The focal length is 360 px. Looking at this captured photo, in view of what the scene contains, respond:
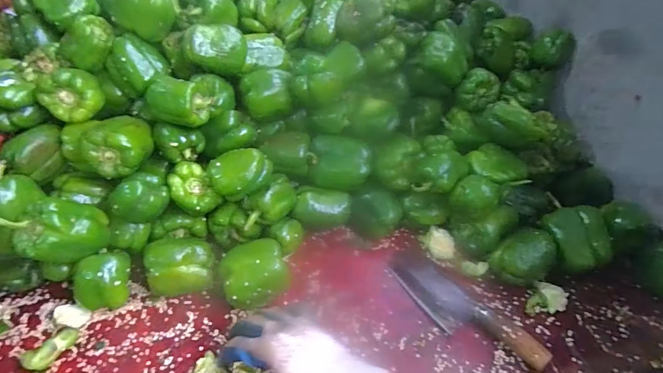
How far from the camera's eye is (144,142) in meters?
0.471

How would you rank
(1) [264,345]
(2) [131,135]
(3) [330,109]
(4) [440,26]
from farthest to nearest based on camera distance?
(4) [440,26]
(3) [330,109]
(2) [131,135]
(1) [264,345]

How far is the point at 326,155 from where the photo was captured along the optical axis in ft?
1.792

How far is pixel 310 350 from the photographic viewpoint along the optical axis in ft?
1.070

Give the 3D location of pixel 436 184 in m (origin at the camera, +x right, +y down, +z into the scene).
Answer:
(0.146, -0.003, 0.508)

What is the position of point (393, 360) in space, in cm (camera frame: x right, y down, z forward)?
(7.7, 21.4, 44.6)

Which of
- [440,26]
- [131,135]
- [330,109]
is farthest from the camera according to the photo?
[440,26]

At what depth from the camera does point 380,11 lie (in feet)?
1.693

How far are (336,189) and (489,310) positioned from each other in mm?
268

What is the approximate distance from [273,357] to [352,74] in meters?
0.387

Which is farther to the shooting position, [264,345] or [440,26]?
[440,26]

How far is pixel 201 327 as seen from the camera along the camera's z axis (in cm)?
46.7

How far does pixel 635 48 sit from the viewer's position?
1.881ft

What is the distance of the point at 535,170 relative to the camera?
54.7cm

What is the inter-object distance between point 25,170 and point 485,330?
0.635 m

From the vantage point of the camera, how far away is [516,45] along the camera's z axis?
0.689 meters

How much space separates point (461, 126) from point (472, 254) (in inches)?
7.90

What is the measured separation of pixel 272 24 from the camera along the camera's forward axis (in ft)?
1.847

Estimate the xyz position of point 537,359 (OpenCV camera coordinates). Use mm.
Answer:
(247, 208, 435)

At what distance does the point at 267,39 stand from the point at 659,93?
1.998 feet

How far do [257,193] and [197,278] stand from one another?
0.135 metres

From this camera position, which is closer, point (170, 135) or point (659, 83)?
point (170, 135)

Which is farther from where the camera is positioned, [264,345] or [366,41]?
[366,41]
